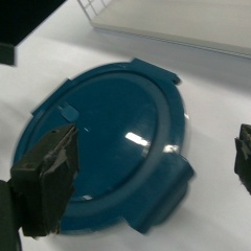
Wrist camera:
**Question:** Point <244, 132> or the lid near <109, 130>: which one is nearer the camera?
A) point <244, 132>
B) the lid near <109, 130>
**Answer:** A)

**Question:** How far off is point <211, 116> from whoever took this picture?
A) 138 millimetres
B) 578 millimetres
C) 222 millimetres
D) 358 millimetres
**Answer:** C)

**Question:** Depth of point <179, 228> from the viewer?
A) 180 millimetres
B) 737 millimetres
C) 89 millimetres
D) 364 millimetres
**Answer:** A)

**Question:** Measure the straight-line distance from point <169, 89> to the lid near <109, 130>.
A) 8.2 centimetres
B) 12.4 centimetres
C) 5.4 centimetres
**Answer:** C)

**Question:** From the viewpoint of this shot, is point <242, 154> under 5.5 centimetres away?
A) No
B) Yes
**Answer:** A)

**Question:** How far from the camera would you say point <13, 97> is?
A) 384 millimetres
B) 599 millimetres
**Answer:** A)

